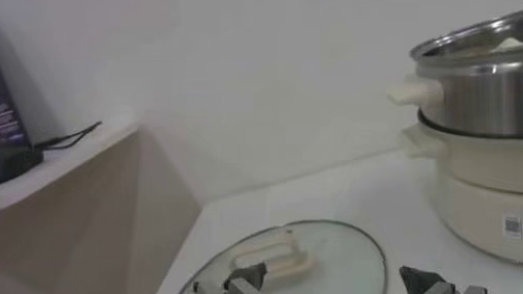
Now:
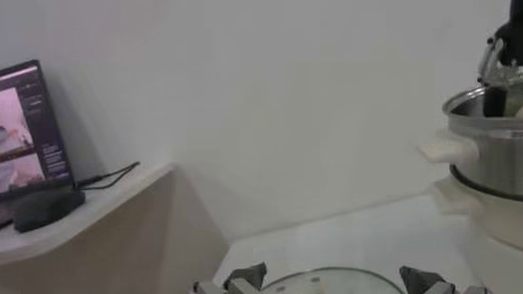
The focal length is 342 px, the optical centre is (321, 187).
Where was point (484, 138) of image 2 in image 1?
[449, 78]
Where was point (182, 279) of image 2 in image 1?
[154, 242]
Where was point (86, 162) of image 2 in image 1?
[42, 123]
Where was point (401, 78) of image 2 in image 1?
[371, 31]
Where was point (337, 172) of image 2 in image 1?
[309, 130]
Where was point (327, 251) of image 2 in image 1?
[300, 207]
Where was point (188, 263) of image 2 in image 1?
[160, 226]
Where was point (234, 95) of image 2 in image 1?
[199, 48]
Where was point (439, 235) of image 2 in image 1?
[408, 187]
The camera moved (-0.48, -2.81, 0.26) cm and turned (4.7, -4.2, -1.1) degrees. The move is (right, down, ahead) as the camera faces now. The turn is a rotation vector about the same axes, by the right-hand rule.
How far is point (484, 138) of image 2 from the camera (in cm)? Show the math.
Same point in image 1: (449, 78)
Lens distortion: small
Corrected for the turn = (449, 78) rotated by (-4.7, 4.2, 1.1) degrees = (477, 108)
Disparity in y = 108 - 138 = -30 px
Pixels from centre = 108 - 187 = -79 px
Depth = (focal length × move down - pixels from centre × move ahead) / disparity = (342 × (-2.81) - (-79) × 0.26) / (-30) = (-961.02 - (-20.54)) / (-30) = -940.48 / (-30) = 31.3 cm
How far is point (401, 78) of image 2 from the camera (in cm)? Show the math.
Same point in image 1: (371, 31)
Lens distortion: small
Corrected for the turn = (371, 31) rotated by (-4.7, 4.2, 1.1) degrees = (398, 63)
Disparity in y = 63 - 78 = -15 px
Pixels from centre = 63 - 187 = -124 px
Depth = (focal length × move down - pixels from centre × move ahead) / disparity = (342 × (-2.81) - (-124) × 0.26) / (-15) = (-961.02 - (-32.24)) / (-15) = -928.78 / (-15) = 61.9 cm
